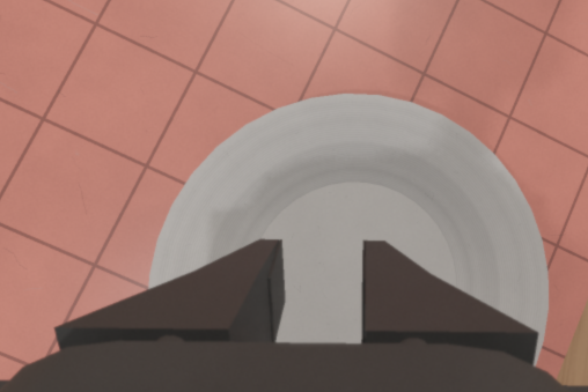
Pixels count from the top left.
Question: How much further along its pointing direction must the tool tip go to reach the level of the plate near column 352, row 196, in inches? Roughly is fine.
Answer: 3 in

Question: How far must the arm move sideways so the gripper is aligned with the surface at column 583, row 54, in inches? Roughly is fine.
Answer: 4 in to the right

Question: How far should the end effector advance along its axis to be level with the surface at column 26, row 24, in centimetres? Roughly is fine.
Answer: 9 cm

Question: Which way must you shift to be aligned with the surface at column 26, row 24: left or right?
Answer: left

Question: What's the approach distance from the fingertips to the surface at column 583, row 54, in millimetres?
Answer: 121 mm

